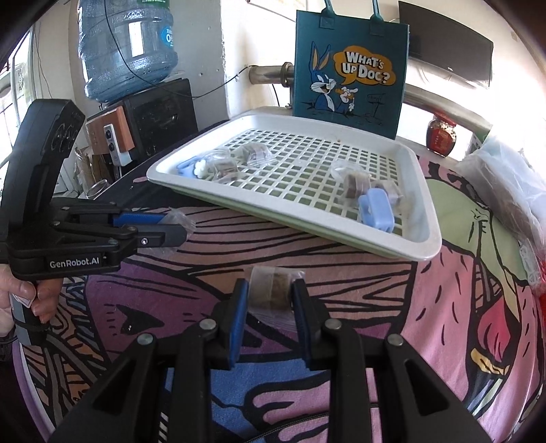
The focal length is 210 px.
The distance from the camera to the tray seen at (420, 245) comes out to 0.13 metres.
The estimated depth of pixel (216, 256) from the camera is 0.17 metres.
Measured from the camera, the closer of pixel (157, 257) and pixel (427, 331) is pixel (427, 331).
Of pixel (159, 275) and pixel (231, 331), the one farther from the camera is pixel (159, 275).
